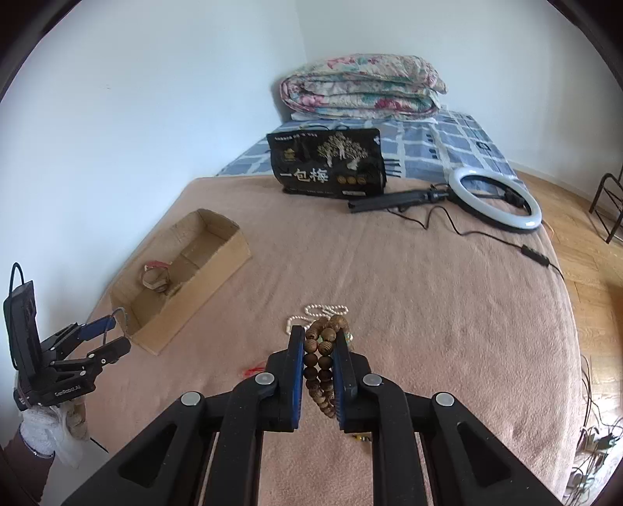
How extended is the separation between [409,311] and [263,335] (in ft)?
0.653

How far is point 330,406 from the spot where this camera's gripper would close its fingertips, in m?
0.040

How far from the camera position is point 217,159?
74.6 centimetres

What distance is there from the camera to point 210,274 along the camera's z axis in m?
0.348

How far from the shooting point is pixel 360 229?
41.8cm

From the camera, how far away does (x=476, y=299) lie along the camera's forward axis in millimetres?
288

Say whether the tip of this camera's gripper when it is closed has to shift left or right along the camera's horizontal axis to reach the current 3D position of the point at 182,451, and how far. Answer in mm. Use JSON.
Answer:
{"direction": "left", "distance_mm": 34}

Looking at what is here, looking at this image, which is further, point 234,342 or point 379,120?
point 379,120

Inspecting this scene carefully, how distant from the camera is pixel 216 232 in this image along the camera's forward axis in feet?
1.524

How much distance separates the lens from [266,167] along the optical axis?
0.679 m

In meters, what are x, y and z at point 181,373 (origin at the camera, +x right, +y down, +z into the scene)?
(-0.192, 0.151, 0.289)

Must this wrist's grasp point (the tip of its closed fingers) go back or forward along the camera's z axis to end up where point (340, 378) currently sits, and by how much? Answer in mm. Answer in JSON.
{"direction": "back", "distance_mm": 52}

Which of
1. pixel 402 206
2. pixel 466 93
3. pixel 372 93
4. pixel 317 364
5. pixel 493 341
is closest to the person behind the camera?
pixel 317 364

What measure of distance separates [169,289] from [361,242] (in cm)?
35.8

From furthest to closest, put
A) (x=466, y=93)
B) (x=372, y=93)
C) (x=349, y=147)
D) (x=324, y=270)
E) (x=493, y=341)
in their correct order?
(x=466, y=93), (x=372, y=93), (x=349, y=147), (x=324, y=270), (x=493, y=341)

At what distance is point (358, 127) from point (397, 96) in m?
0.260

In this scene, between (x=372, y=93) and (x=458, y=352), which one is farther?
(x=372, y=93)

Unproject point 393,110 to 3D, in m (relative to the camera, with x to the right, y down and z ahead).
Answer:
(0.355, -0.708, 0.846)

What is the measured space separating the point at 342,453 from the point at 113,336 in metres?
0.463

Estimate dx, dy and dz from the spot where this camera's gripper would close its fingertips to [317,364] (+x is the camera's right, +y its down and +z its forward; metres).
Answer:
(0.001, 0.008, -0.023)

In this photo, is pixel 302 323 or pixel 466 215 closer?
pixel 302 323

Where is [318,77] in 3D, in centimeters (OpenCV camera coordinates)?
(2.6, -84.9, 80.5)

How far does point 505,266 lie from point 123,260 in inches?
33.62

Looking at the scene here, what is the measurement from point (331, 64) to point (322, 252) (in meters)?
0.933

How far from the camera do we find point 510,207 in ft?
1.302

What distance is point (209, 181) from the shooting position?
2.099 feet

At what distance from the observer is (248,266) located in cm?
40.4
